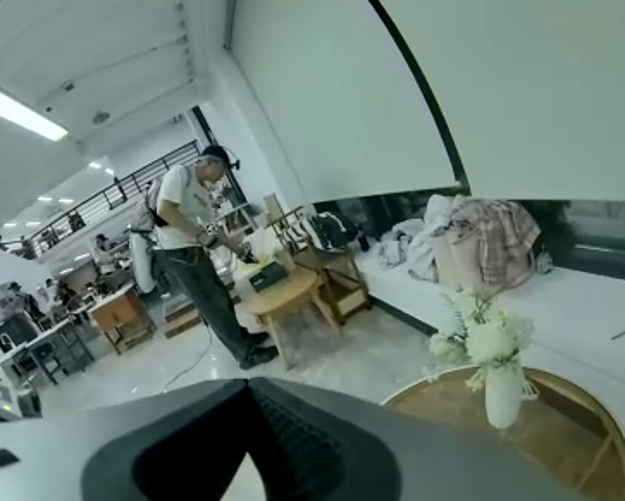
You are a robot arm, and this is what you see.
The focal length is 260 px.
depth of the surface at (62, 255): 3.1 meters
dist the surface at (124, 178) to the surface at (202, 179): 3.0 meters
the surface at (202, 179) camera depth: 1.7 meters
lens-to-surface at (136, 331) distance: 3.1 meters
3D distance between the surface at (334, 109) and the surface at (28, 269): 5.3 meters
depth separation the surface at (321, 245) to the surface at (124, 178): 1.8 meters
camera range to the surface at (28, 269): 2.8 meters
